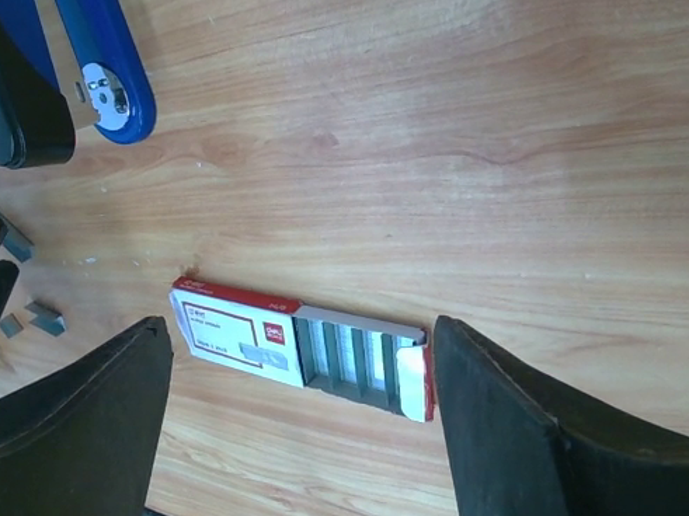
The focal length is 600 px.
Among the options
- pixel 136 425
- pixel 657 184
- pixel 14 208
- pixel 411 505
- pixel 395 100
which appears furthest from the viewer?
pixel 14 208

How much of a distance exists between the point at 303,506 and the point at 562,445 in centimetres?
28.3

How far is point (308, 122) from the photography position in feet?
0.68

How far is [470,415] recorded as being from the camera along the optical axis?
0.11 m

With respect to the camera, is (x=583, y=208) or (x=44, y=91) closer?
(x=583, y=208)

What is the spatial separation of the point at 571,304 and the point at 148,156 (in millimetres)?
178

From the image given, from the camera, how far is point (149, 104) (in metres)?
0.24

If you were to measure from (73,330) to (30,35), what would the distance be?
218 mm

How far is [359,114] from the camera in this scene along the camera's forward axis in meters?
0.20

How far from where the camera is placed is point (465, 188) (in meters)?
0.19

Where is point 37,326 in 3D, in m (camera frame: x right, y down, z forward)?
(-0.198, 0.044, 0.373)

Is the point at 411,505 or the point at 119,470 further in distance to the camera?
the point at 411,505

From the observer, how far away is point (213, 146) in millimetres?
234

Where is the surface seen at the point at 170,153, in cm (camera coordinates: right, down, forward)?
(-7.3, -4.4, 24.9)

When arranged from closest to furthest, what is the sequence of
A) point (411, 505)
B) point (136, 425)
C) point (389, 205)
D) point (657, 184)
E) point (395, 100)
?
point (136, 425) → point (657, 184) → point (395, 100) → point (389, 205) → point (411, 505)

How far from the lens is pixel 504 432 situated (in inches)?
3.73

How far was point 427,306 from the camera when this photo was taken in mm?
221

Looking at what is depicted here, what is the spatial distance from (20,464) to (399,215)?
156 mm

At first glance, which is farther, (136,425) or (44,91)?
(44,91)

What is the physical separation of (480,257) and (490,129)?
0.04 m

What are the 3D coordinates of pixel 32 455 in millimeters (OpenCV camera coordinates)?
(-39, 24, 72)

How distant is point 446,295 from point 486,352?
10.2 centimetres

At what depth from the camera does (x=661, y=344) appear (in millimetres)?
185
